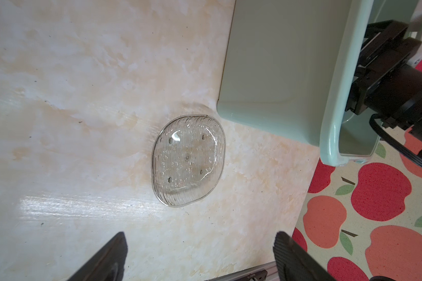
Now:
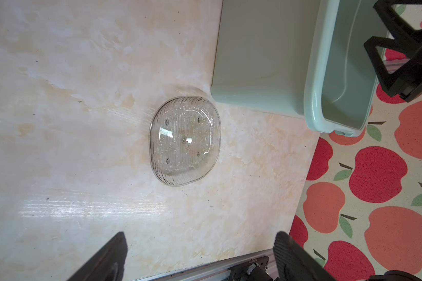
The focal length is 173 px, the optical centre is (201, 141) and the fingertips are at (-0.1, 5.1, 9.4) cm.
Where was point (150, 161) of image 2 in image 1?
[151, 181]
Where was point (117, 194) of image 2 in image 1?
[116, 216]
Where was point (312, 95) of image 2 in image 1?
[331, 131]
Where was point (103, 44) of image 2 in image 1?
[107, 62]
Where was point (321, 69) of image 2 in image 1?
[341, 106]
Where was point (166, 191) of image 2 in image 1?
[167, 210]
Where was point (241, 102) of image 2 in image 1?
[248, 122]
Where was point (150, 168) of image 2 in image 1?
[151, 188]
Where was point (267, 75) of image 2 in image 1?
[279, 100]
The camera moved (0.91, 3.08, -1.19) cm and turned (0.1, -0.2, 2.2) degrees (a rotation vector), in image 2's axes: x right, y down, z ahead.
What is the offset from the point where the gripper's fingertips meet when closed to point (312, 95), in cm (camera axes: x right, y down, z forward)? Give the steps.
Match in image 1: (331, 131)
Lens distortion: small
Corrected for the turn = (331, 131) rotated by (-0.1, 0.2, -2.2) degrees = (331, 126)
Parallax in y = 126 - 95 = 31 px
Pixels from centre = 126 - 141 = -15 px
Depth = (focal length * move down - pixels from centre * move ahead) / parallax = (173 * 3.08 - (-15) * (-1.19)) / 31 = (532.84 - 17.85) / 31 = 514.99 / 31 = 16.6 cm
Right of the camera: about 10.7 cm
Down from the camera: about -4.1 cm
From the fingertips = (right, down, depth) - fingertips = (10.7, -4.1, 16.6) - (-0.1, 5.1, 9.4) = (10.8, -9.2, 7.2) cm
Between the fingers? no
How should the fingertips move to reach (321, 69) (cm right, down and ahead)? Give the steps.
Match in image 1: (341, 106)
Lens distortion: small, but non-square pixels can throw off triangulation
Estimated depth: about 16.6 cm
Right of the camera: about 11.6 cm
Down from the camera: about -6.4 cm
From the fingertips = (right, down, depth) - fingertips = (11.6, -6.4, 16.6) - (-0.1, 5.1, 9.4) = (11.7, -11.5, 7.2) cm
Between the fingers? no
